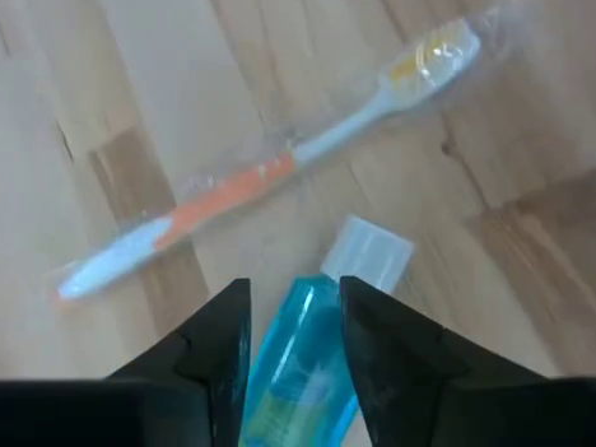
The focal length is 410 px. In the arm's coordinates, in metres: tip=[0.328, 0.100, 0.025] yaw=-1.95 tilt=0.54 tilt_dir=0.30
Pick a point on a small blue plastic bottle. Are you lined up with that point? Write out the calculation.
Small blue plastic bottle: at (299, 358)
Where the gripper would land: (318, 285)
Gap right in the picture ~ -0.006 m
Gap up in the picture ~ -0.023 m
Picture right, in the arm's axes = (cos(yaw), sin(yaw)) = (cos(-1.95), sin(-1.95)) = (-0.370, -0.929)
Picture up, in the arm's axes = (-sin(yaw), cos(yaw)) = (0.929, -0.370)
Move = gap right * picture right + gap up * picture up = -0.006 * (-0.370, -0.929) + (-0.023) * (0.929, -0.370) = (-0.019, 0.014) m
Target = tip + move = (0.328, 0.100) + (-0.019, 0.014) = (0.309, 0.114) m
Distance to move = sqrt((-0.019)**2 + 0.014**2) = 0.024 m
Lined up (within 0.02 m)? 0.024 >= 0.02, so no
